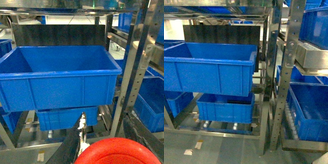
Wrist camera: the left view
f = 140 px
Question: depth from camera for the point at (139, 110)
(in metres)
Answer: 0.925 metres

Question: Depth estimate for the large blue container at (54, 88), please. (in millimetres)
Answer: 503 millimetres

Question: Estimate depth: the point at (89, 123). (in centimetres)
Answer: 97.4 centimetres

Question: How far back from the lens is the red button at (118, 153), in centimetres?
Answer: 6.4 centimetres

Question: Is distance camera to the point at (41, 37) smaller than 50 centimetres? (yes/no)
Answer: no

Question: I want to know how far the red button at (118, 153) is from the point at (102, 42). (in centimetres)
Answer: 75.6 centimetres

